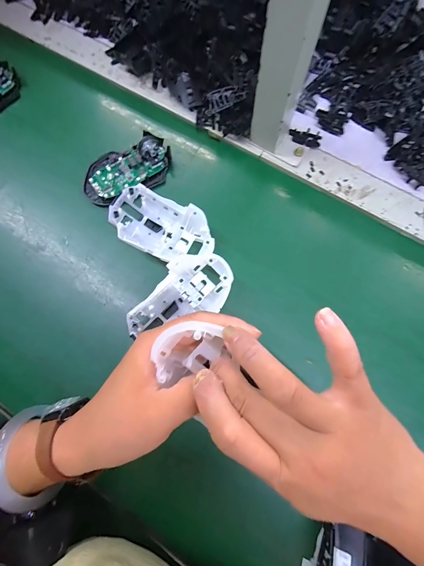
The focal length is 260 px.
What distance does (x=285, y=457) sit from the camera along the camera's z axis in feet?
0.42

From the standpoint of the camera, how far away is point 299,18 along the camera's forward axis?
8.15 inches

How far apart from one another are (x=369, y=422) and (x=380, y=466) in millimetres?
23

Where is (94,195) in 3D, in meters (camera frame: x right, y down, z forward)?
(-0.145, -0.108, 0.324)

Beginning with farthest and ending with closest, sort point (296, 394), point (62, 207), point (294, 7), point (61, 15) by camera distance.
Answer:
point (61, 15) → point (62, 207) → point (294, 7) → point (296, 394)

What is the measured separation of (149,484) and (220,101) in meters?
0.45

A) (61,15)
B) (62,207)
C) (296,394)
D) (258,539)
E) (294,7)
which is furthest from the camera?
(61,15)

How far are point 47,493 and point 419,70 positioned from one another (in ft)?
2.07

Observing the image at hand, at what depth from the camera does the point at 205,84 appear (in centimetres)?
35.7

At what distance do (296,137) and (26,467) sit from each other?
1.416ft

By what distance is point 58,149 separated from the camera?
1.127ft

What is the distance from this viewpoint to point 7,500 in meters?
0.18

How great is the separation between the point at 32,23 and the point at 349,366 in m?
0.63

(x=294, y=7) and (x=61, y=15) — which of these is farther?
(x=61, y=15)

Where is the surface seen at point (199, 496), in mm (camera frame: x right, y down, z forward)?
(-12, 217, 268)

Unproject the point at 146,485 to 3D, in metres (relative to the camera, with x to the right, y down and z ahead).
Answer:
(-0.066, 0.201, 0.262)

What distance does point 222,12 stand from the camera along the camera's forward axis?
314 millimetres

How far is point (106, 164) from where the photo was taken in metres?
0.33

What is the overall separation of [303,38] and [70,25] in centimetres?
40.1

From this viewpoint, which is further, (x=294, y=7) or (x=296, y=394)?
(x=294, y=7)

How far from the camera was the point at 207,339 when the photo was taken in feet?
0.56

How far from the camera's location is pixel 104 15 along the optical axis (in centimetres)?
39.0
